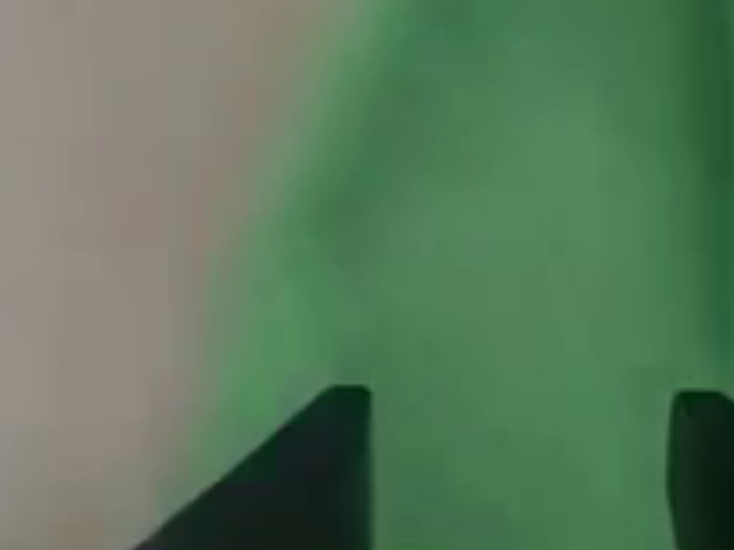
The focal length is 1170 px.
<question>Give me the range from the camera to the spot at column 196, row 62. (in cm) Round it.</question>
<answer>Its depth is about 15 cm.</answer>
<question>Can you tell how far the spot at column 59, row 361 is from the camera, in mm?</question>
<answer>About 139 mm from the camera.</answer>
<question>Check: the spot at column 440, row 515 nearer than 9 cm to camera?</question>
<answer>no</answer>
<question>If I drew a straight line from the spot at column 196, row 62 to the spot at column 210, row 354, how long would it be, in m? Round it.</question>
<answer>My estimate is 0.04 m.</answer>
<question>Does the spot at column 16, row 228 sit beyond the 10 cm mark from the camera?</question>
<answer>yes</answer>
